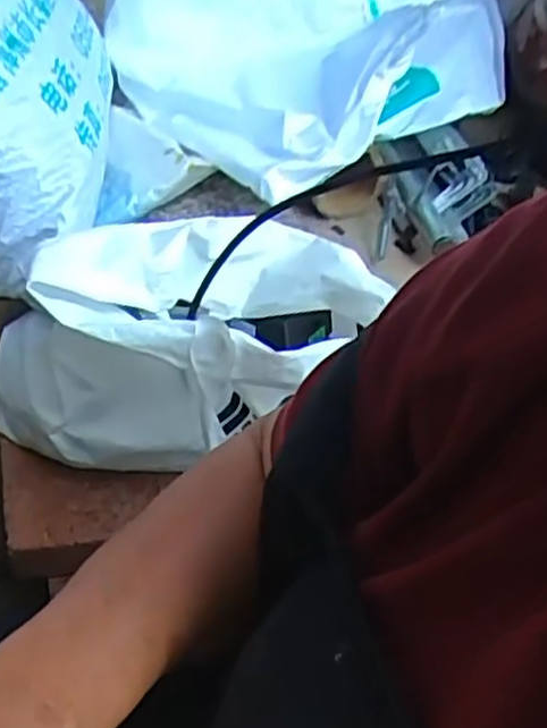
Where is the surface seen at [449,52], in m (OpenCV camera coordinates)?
(0.180, -0.315, 0.910)

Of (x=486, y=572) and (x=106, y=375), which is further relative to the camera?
(x=106, y=375)

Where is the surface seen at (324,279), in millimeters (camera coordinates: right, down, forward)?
(35, -58, 599)

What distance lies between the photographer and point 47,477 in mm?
617

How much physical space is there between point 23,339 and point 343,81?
1.270 ft

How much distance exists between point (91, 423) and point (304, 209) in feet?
1.270

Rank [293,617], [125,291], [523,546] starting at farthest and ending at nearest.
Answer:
1. [125,291]
2. [293,617]
3. [523,546]

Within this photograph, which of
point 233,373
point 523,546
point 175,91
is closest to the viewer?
point 523,546

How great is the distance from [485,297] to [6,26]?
50.9 cm

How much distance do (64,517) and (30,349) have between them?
139 mm

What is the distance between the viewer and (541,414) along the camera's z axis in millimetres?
228

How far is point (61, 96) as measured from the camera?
655mm

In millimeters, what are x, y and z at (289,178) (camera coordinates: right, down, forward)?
(12, -161, 750)

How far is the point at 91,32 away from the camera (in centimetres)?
71.6

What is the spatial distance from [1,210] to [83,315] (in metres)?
0.194

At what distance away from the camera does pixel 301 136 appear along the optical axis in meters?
0.770

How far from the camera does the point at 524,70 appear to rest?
3.631 feet

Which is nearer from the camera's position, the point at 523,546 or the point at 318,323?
the point at 523,546

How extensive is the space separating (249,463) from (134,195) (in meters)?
0.414

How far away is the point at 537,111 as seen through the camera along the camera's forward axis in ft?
3.627

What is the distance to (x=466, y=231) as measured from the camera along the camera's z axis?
3.039 feet

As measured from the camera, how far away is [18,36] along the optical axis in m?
0.633
